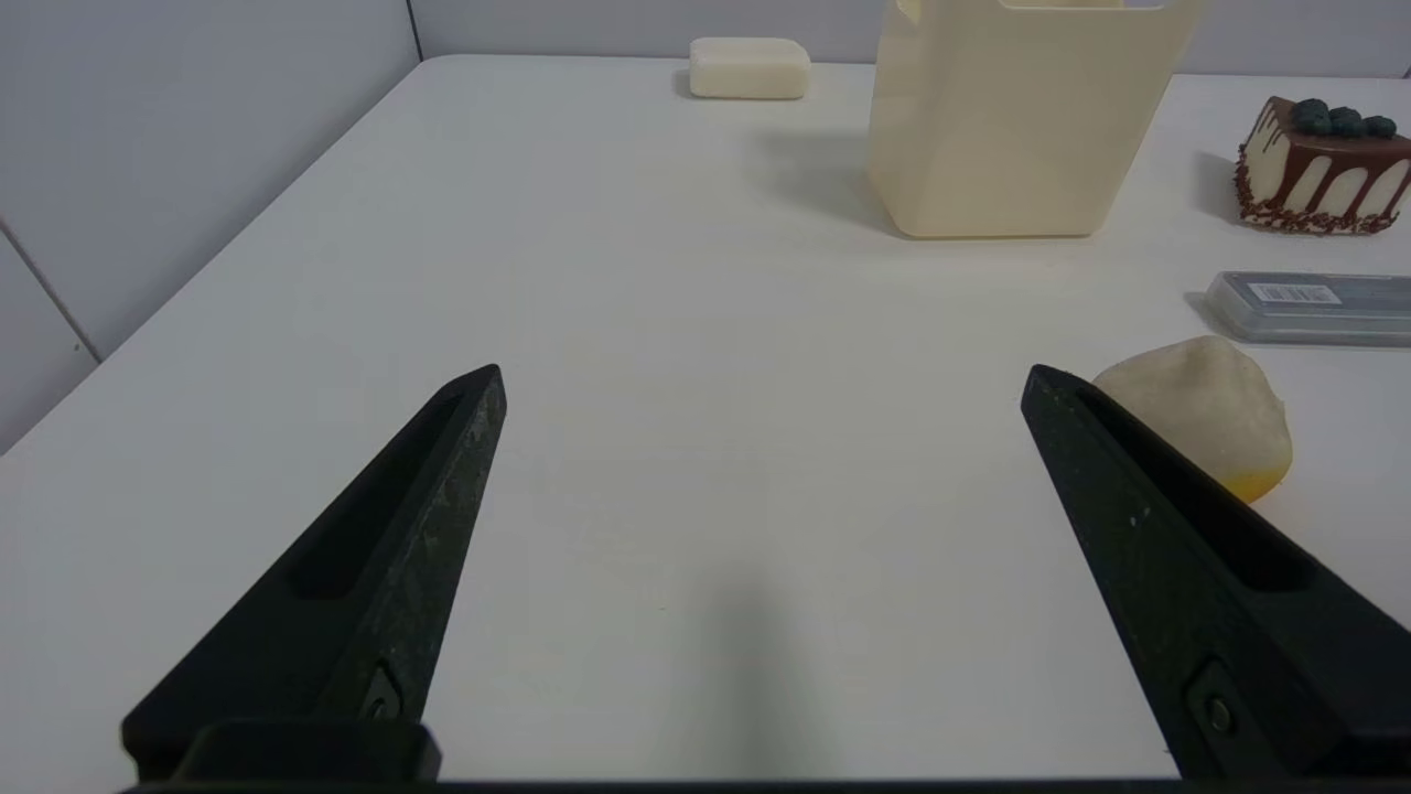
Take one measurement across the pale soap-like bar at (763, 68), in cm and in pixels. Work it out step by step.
True span ≈ 8.6 cm
Opposite edges: (688, 67), (810, 69)
Span in pixels = √((810 − 688)² + (69 − 67)²) = 122 px
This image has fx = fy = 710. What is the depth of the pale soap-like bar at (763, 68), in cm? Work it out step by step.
Distance = focal length × true span / span in pixels = 710 × 8.6 / 122 = 50.0 cm
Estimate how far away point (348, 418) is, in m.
0.272
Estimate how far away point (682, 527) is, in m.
0.234
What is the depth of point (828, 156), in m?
0.441
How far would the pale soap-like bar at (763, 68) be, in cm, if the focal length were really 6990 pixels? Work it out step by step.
Distance = focal length × true span / span in pixels = 6990 × 8.6 / 122 = 492.7 cm
